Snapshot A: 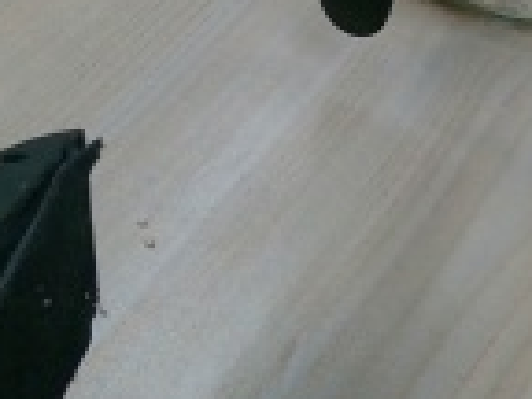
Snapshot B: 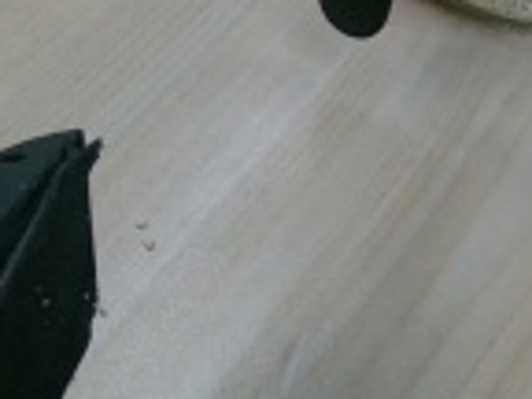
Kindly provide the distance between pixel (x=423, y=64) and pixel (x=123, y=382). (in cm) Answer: They're about 9.5 centimeters apart.
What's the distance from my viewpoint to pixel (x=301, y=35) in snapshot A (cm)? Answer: It's about 18.7 centimeters away.
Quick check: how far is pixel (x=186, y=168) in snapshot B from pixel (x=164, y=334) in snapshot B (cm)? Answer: Approximately 3.6 centimeters.
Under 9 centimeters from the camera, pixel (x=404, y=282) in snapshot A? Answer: no
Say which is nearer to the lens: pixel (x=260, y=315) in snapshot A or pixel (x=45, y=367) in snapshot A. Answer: The nearer one is pixel (x=45, y=367) in snapshot A.
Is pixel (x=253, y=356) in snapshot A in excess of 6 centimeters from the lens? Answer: yes
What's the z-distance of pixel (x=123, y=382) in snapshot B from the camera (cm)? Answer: I'd say 14.4 centimeters.
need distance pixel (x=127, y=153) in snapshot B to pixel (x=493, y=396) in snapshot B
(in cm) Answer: 8.6 centimeters or so.
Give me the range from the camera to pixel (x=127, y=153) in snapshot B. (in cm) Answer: Estimated at 16.9 centimeters.
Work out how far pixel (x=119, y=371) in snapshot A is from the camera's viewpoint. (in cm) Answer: Looks like 14.5 centimeters.
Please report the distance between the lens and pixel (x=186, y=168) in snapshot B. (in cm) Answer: Pixel (x=186, y=168) in snapshot B sits about 16.7 centimeters away.
